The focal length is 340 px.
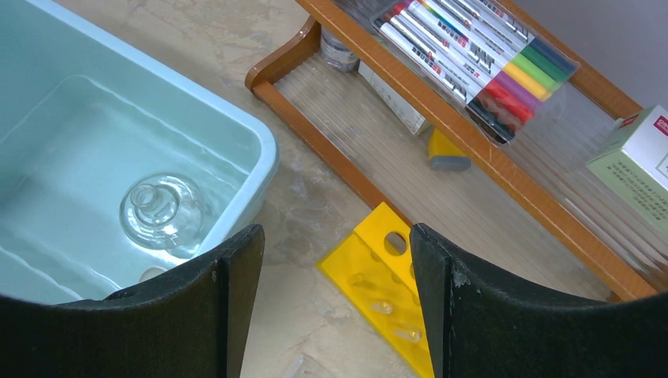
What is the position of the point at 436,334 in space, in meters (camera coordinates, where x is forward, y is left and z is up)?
(0.111, -0.032, -0.046)

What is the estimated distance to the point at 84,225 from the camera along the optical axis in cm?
35.8

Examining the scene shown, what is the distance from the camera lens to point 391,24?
0.270m

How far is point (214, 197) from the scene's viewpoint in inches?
15.00

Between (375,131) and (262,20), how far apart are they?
0.723 feet

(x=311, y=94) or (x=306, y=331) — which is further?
(x=311, y=94)

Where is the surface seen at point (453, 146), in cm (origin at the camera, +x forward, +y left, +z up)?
(39.2, -13.0, 5.5)

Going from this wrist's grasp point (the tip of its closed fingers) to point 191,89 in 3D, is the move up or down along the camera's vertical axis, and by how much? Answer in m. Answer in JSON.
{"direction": "up", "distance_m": 0.096}

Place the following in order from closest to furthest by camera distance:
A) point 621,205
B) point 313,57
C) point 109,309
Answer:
point 109,309, point 621,205, point 313,57

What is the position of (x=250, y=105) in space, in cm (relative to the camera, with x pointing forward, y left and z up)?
(42.1, 11.0, 10.9)

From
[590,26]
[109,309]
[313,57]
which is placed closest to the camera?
[109,309]

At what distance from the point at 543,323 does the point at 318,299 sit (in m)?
0.328

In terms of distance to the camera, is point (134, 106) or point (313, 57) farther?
point (313, 57)

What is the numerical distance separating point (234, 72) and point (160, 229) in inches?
8.41

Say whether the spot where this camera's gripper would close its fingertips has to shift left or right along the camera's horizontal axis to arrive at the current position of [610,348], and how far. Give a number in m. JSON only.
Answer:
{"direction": "right", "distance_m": 0.037}

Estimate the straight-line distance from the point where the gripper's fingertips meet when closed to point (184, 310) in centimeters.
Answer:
8.3

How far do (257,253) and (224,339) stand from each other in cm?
4.4

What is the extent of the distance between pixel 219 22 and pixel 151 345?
0.484 meters

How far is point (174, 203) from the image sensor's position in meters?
0.368

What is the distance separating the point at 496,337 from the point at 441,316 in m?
0.038

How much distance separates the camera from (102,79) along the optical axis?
340mm

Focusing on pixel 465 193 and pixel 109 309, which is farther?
pixel 465 193

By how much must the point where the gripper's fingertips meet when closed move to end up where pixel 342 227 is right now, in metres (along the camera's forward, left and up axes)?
(0.238, -0.004, -0.023)

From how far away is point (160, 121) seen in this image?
0.358m

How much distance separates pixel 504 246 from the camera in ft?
1.310

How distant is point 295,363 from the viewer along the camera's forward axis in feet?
1.126

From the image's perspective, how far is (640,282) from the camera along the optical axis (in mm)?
237
